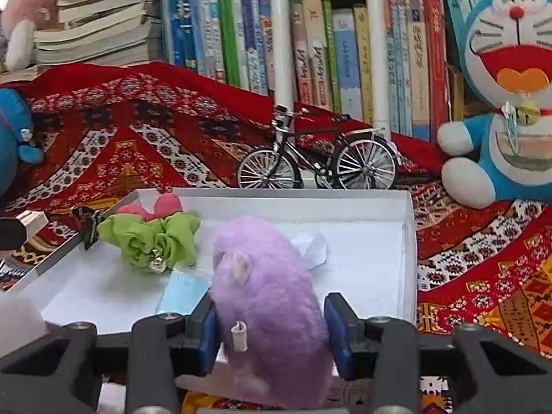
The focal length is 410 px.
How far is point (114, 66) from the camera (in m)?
0.467
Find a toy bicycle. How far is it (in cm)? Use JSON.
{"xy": [317, 160], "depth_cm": 45.8}
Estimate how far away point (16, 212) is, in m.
0.519
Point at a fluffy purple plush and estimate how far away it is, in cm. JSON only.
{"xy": [271, 312], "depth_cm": 11.5}
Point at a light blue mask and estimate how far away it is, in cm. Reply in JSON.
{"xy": [182, 293], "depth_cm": 28.7}
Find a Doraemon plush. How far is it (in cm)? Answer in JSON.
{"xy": [533, 96], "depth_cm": 32.9}
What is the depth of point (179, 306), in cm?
27.5
